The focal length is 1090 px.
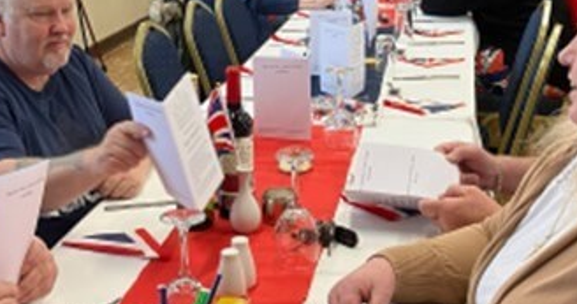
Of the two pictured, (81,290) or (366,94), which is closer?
(81,290)

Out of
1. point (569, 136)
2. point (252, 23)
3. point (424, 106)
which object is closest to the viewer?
point (569, 136)

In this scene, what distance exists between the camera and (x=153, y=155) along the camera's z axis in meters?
1.91

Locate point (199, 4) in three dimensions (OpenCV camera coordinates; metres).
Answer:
(-0.36, -0.59, 4.37)

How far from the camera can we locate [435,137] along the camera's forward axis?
291 cm

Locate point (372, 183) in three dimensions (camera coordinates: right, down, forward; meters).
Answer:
(0.17, 0.07, 2.26)

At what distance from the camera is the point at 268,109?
2876 mm

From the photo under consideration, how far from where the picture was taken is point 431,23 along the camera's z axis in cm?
479

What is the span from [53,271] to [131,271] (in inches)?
6.2

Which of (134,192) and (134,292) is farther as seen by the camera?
(134,192)

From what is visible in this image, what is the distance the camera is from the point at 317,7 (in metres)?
5.18

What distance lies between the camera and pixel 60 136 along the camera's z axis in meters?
2.71

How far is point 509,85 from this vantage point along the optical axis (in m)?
3.96

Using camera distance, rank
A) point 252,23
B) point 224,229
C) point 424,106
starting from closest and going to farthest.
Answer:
point 224,229 < point 424,106 < point 252,23

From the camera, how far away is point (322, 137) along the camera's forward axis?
2911mm

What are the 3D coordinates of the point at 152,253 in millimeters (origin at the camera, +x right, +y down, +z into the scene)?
(-257, 192, 2035)

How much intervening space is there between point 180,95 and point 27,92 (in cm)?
89

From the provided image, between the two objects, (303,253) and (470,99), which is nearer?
(303,253)

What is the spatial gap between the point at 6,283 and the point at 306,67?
4.54 ft

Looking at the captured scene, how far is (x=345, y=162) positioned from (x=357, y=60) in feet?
2.61

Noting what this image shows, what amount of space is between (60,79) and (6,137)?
0.34 meters

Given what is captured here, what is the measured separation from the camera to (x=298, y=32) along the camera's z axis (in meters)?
4.71

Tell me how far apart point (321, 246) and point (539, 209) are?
520 millimetres
